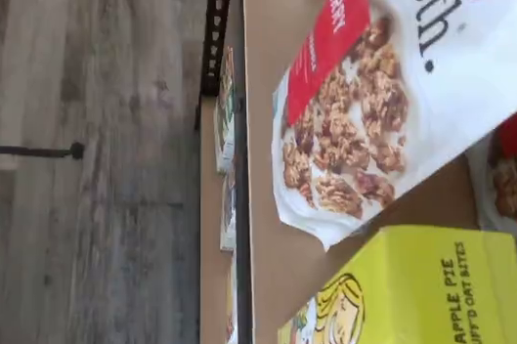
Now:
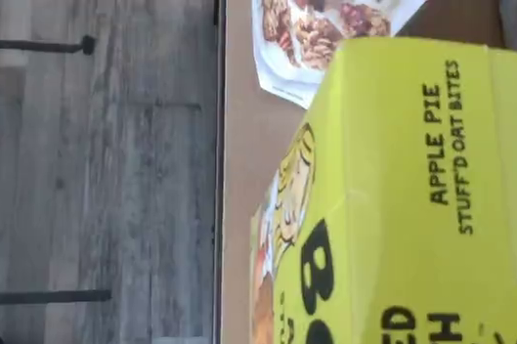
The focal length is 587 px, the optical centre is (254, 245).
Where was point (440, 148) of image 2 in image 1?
[457, 303]
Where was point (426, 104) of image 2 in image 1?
[445, 272]
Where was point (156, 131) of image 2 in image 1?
[141, 228]
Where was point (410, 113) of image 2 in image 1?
[435, 279]
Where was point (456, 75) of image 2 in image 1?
[463, 252]
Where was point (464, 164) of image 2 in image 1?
[474, 315]
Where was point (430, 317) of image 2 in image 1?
out of view
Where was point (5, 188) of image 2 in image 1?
out of view
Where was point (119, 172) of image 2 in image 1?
[106, 268]
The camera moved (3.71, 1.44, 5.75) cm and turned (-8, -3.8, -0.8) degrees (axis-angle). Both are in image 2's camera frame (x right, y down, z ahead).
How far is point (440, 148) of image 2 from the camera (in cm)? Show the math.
Same point in image 1: (457, 303)
Lens distortion: small
With the camera's turn undone = (457, 303) rotated by (8, 3.8, 0.8) degrees = (500, 224)
Disparity in y = 224 − 148 = 76 px
Pixels from centre = 224 − 245 = -21 px
Depth = (focal length × move down − pixels from centre × move ahead) ÷ disparity = (587 × 1.44 − (-21) × 5.75) ÷ 76 = (845.28 − (-120.75)) ÷ 76 = 966.03 ÷ 76 = 12.7 cm
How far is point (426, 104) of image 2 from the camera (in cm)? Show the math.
Same point in image 1: (445, 272)
Lens distortion: small
With the camera's turn undone = (445, 272) rotated by (8, 3.8, 0.8) degrees = (490, 193)
Disparity in y = 193 − 104 = 89 px
Pixels from centre = 193 − 245 = -52 px
Depth = (focal length × move down − pixels from centre × move ahead) ÷ disparity = (587 × 1.44 − (-52) × 5.75) ÷ 89 = (845.28 − (-299)) ÷ 89 = 1144.28 ÷ 89 = 12.9 cm
